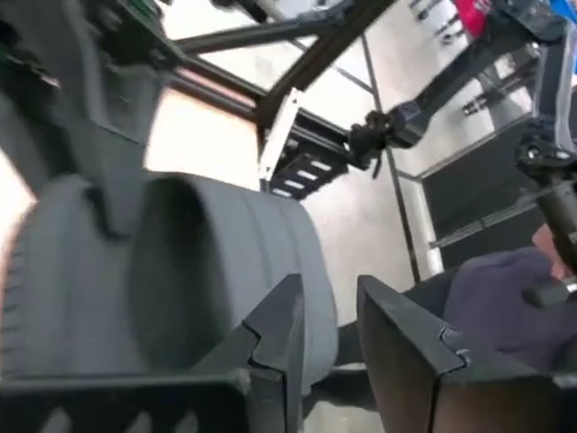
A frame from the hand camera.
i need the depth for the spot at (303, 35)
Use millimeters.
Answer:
548 millimeters.
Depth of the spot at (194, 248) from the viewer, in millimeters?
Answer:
136 millimeters.
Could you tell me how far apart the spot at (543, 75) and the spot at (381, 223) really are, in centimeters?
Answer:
198.0 centimeters.
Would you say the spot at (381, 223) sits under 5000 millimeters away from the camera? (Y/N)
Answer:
Y.
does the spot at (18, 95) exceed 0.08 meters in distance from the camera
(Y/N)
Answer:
Y.
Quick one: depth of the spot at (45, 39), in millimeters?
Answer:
122 millimeters.
